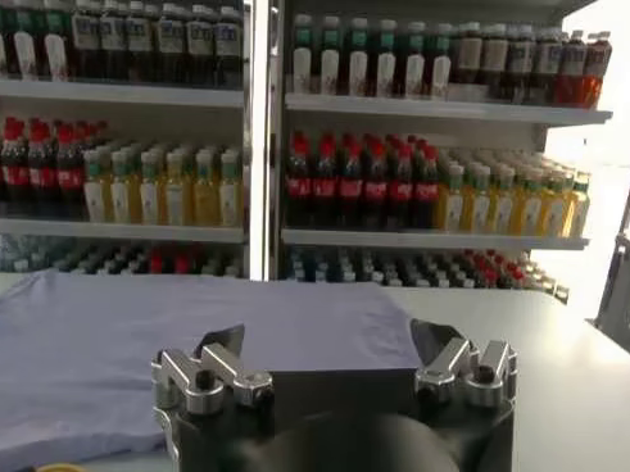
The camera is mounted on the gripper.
**Range to the spot at pixel 547,405 in cm?**
40.9

**How far off is the spot at pixel 8,436 from whoever took this picture in cm?**
34.3

**Estimate the true distance between the spot at pixel 72,27 and the spot at pixel 608,302. [cm]**
155.3

**Roughly how far is the spot at pixel 8,436 from the spot at pixel 547,405 in the actual scene in cm?**
48.1

**For this image, determine the depth of the spot at pixel 187,42. [cm]**
110.1

**What depth would a depth sensor at the camera report for the spot at pixel 72,27 in cm?**
106.7

**From this vantage point, how far off is the spot at pixel 608,302 in cm?**
111.1

**Not the pixel distance, the real one: how far is the spot at pixel 407,42 from the spot at pixel 218,180 in cm?**
61.8

